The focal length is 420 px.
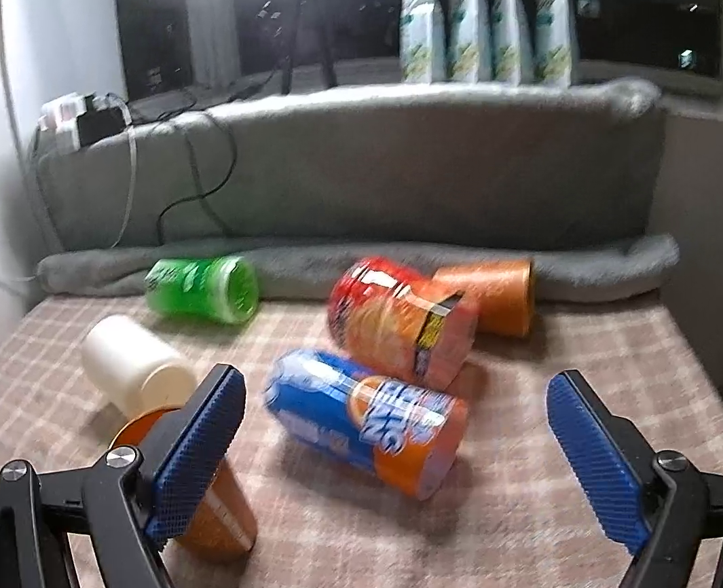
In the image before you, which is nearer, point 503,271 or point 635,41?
point 503,271

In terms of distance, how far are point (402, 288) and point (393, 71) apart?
935 millimetres

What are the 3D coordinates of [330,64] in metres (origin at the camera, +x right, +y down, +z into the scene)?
(-0.041, -0.269, 0.442)

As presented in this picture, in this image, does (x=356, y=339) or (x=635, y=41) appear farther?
(x=635, y=41)

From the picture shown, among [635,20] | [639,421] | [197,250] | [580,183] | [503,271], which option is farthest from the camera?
[635,20]

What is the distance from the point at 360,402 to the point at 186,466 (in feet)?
0.54

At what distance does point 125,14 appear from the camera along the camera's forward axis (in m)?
0.70

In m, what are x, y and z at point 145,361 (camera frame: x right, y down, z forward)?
(-0.157, 0.051, 0.274)

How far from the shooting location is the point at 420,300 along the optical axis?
0.936 ft

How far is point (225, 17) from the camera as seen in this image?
97.7 centimetres

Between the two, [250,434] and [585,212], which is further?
[585,212]

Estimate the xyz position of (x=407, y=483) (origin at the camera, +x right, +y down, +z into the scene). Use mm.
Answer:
(24, 104, 212)

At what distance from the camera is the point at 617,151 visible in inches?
13.46

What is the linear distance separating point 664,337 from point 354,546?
309 millimetres

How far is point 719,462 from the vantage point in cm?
19.1

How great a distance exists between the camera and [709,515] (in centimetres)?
5.0

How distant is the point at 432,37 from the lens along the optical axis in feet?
1.51

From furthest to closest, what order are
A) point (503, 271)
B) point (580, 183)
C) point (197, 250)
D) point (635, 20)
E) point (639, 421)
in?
point (635, 20) > point (197, 250) > point (580, 183) > point (503, 271) > point (639, 421)

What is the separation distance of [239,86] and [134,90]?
0.35 metres

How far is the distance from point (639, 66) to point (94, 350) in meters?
1.34

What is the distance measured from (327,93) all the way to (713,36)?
126.0 cm

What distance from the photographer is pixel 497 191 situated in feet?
1.29

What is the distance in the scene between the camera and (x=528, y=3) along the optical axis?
436mm
